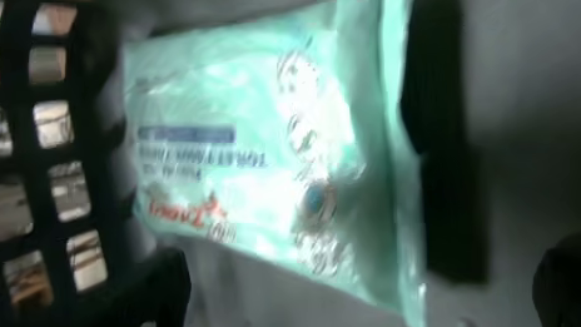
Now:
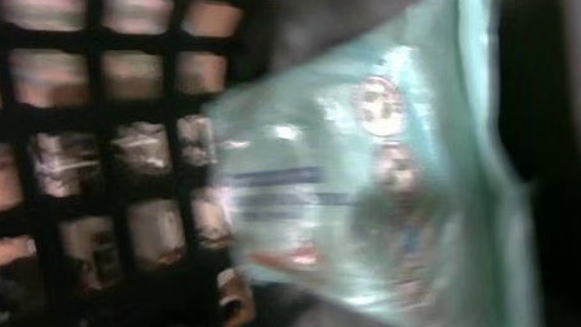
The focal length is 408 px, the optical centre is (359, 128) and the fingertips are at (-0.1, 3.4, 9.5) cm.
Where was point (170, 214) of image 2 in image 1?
[21, 197]
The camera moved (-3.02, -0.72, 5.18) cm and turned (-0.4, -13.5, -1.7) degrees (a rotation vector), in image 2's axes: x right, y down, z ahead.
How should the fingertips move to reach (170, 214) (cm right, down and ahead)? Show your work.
In image 1: (21, 197)
Lens distortion: small
With the camera's turn undone = (21, 197) rotated by (0.4, 13.5, 1.7) degrees = (158, 177)
Disparity in y = 177 − 214 = -37 px
Pixels from centre = 177 − 128 = 49 px
Depth = (focal length × move down − pixels from centre × move ahead) ÷ disparity = (408 × (-0.72) − 49 × 5.18) ÷ (-37) = (-293.76 − 253.82) ÷ (-37) = -547.58 ÷ (-37) = 14.8 cm
Right of the camera = (x − centre x) × depth ÷ focal length = (170 − 359) × 14.8 ÷ 408 = -6.9 cm
Down from the camera = (y − centre y) × depth ÷ focal length = (214 − 128) × 14.8 ÷ 408 = 3.1 cm
Offset = (right, down, depth) − fingertips = (-6.9, 3.1, 14.8) − (-0.1, 3.4, 9.5) = (-6.8, -0.3, 5.3) cm
Would closing now pinch that exact spot? no
